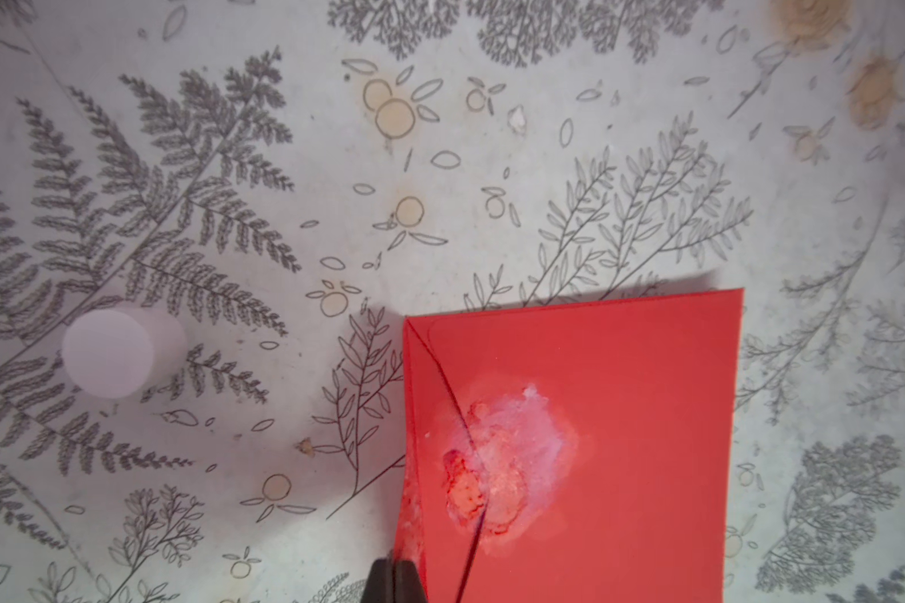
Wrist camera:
Input: How far are you from the red envelope seen at [572, 406]? Measure from the fingertips. [millimeters]
Output: 67
Input: How far are you from the white cylinder seen at [126, 346]? Measure from the fingertips. [millimeters]
Output: 82
